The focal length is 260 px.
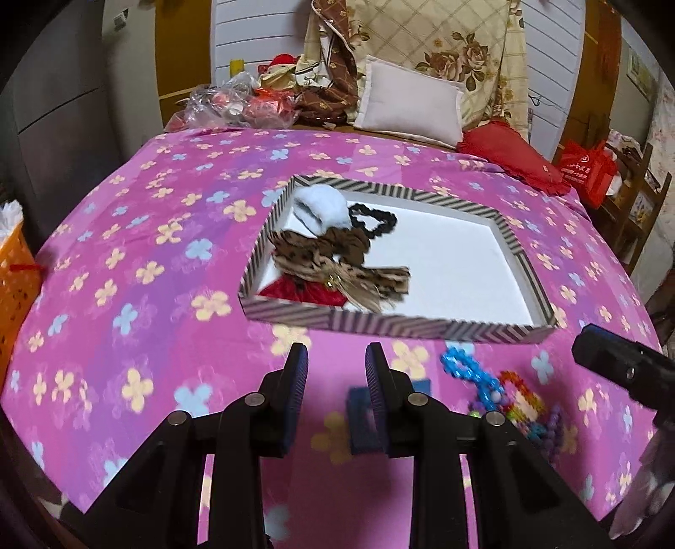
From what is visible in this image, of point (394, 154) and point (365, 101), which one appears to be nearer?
point (394, 154)

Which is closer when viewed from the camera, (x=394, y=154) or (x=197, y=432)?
(x=197, y=432)

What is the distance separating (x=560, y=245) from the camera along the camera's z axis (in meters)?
0.384

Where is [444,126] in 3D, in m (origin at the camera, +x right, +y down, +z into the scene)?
(0.380, -0.561, 0.749)

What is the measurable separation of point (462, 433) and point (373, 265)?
0.235 meters

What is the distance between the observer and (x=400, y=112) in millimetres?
745

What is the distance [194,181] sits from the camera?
41.0 centimetres

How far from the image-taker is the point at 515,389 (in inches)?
7.74

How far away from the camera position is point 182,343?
20.7cm

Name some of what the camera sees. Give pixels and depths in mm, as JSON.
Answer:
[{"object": "striped tray", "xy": [380, 325], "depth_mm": 214}, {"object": "bed", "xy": [127, 262], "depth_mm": 266}]

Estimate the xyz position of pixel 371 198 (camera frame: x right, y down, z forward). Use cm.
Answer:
(4.9, -12.5, 36.7)

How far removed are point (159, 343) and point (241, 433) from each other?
0.665 ft

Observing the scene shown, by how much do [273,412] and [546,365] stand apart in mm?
295

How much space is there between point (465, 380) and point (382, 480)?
0.115 meters

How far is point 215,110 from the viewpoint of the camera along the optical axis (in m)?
0.663

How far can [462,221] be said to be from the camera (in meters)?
0.372

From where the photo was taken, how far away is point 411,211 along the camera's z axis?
1.211 ft

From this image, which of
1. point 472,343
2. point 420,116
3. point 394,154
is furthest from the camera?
point 420,116
